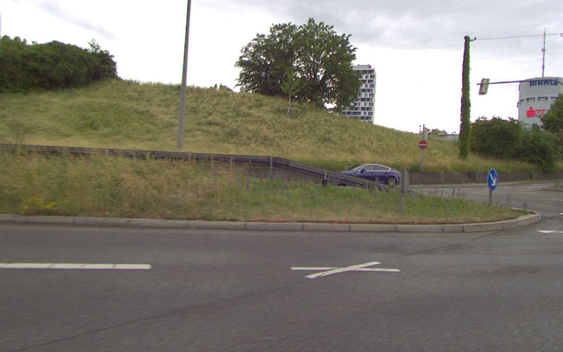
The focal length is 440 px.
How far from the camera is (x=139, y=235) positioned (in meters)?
8.11

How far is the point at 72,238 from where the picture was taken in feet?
25.1

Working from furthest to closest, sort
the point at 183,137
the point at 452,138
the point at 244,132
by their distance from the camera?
the point at 452,138
the point at 244,132
the point at 183,137

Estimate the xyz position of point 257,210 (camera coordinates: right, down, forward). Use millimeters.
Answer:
(-581, 783, 10190)

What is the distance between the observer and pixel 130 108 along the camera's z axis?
32.2m

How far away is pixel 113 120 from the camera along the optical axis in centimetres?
2992

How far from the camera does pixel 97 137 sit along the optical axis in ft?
89.1

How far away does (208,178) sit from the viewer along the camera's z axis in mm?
11631

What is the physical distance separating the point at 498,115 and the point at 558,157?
701 centimetres

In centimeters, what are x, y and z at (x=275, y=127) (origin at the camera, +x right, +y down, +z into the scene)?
(-50, -365, 3423)

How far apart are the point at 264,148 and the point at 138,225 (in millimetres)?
19794

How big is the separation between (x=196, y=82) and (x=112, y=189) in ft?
116

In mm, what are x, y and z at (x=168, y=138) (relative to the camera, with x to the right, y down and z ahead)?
(-7504, -2371, 28551)

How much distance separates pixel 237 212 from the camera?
9.95 m

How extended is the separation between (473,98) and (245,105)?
19.0 metres

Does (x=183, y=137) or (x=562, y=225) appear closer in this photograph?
(x=562, y=225)

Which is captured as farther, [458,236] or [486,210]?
[486,210]

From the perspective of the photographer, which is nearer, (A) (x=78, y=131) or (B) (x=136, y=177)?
(B) (x=136, y=177)

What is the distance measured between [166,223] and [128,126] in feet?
72.5

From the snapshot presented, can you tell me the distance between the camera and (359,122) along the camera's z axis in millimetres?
42573

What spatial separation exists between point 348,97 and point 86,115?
87.3 ft

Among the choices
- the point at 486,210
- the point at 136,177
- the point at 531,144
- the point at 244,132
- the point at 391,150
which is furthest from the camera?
the point at 531,144

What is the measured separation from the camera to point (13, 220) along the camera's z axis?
28.9 feet
